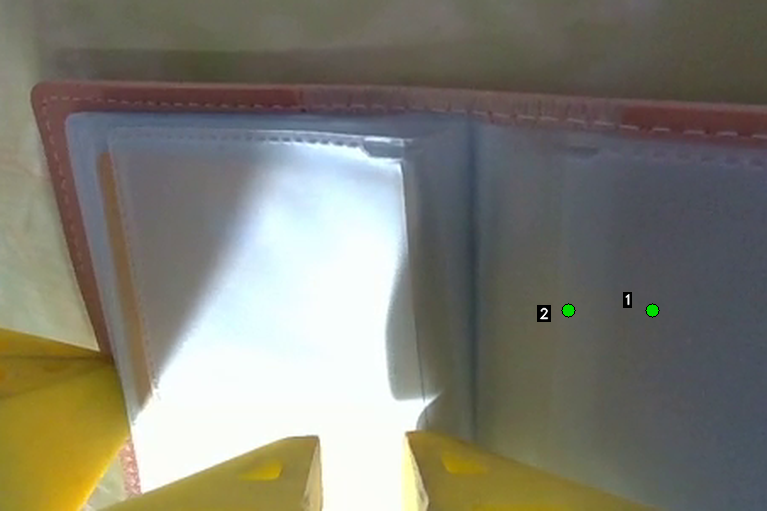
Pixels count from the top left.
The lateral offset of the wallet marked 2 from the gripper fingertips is 23 mm to the right.
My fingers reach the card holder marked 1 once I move 30 mm to the right, 33 mm up and 10 mm back.
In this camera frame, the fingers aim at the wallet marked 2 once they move up.
